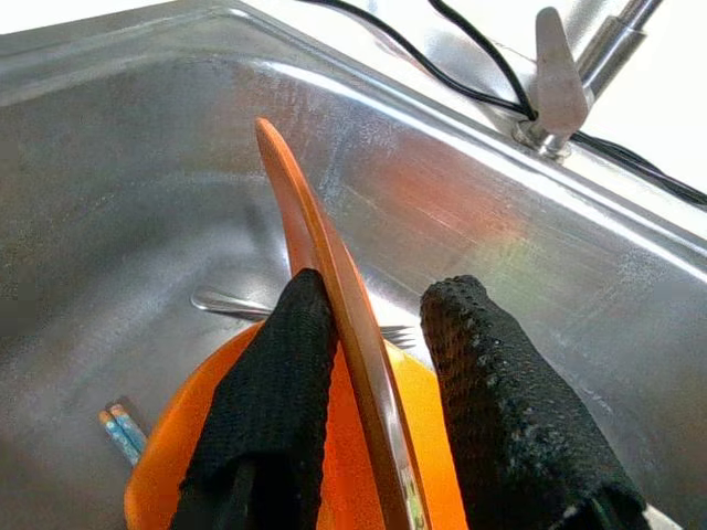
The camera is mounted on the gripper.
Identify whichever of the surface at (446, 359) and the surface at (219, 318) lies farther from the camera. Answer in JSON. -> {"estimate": "surface at (219, 318)"}
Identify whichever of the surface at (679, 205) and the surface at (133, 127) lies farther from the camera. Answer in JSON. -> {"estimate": "surface at (679, 205)"}
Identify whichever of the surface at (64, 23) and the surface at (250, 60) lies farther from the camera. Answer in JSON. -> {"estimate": "surface at (250, 60)"}
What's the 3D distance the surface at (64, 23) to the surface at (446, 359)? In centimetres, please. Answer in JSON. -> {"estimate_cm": 26.6}
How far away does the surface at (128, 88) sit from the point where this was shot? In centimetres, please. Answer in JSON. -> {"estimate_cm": 23.8}
